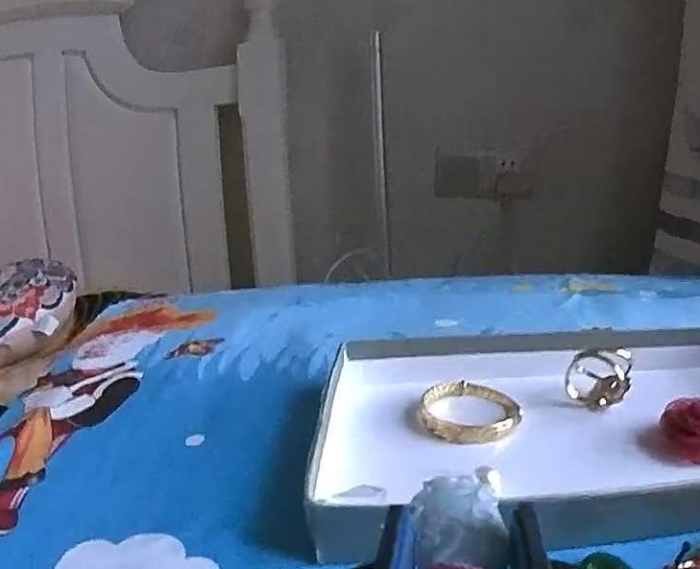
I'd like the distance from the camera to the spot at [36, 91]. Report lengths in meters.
1.043 meters.
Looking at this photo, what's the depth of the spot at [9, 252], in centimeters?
113.8 centimeters.
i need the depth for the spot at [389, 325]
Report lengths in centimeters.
50.0 centimeters.
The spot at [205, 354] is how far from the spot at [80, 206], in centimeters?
79.8 centimeters.
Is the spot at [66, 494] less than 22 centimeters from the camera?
No.
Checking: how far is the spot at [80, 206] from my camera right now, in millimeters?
1103 millimeters.
